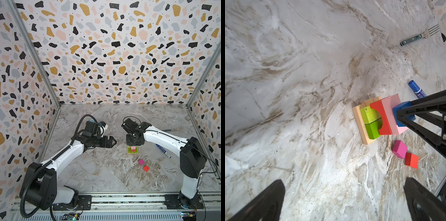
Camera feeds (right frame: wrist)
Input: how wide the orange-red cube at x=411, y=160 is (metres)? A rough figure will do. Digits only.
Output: 0.04
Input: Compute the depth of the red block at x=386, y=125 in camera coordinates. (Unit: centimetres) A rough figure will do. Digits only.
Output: 21
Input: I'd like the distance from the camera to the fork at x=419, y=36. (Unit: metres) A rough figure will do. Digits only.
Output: 0.41
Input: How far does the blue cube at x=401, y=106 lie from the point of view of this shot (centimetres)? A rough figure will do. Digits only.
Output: 19
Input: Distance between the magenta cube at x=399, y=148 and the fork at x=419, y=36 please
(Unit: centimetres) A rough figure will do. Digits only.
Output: 36
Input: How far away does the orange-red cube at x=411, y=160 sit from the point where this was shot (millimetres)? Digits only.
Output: 305
